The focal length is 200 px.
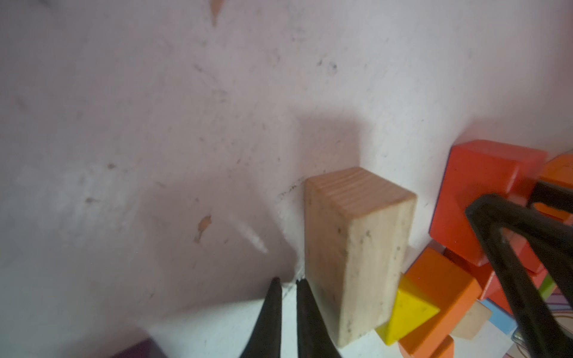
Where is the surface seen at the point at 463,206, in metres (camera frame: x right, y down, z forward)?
(0.099, 0.016, 0.112)

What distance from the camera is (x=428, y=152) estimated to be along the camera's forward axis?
0.105 metres

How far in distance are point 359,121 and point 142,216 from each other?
8.3 cm

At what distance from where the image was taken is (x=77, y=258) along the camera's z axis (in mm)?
59

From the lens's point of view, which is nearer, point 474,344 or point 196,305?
point 196,305

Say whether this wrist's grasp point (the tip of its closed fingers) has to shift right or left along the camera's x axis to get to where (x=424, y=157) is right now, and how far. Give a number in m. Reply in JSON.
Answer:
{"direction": "right", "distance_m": 0.072}

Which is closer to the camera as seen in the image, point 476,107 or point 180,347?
point 180,347

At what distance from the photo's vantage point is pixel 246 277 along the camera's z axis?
8.7cm

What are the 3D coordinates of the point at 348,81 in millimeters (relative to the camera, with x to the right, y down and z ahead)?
(22, -32, 73)

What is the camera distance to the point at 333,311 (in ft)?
0.259

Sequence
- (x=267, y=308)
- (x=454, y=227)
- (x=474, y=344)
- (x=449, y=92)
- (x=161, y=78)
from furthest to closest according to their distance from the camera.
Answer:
(x=474, y=344), (x=454, y=227), (x=449, y=92), (x=267, y=308), (x=161, y=78)

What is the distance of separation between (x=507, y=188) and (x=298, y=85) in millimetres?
111

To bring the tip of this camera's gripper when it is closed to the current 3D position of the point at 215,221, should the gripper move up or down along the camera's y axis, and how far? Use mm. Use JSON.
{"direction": "up", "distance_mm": 35}

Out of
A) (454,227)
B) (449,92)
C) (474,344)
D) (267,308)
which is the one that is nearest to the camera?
(267,308)

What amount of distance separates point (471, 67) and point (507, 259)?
0.090 metres

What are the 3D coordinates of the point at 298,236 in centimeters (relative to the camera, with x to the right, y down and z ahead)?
(0.5, 2.6, 9.1)

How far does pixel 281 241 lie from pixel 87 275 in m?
0.065

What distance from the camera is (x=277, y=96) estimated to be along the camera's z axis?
0.066m

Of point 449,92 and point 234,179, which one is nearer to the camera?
point 234,179

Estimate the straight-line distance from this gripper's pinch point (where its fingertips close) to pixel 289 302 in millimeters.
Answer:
15

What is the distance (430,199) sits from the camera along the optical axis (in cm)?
12.3

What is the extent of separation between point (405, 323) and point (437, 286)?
36 millimetres

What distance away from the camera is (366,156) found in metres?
0.089

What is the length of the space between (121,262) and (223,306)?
4.4 cm

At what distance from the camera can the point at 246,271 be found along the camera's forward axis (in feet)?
0.282

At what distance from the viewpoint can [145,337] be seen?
7.7cm

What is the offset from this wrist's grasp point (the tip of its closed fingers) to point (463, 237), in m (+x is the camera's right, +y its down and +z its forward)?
(0.101, -0.018, 0.019)
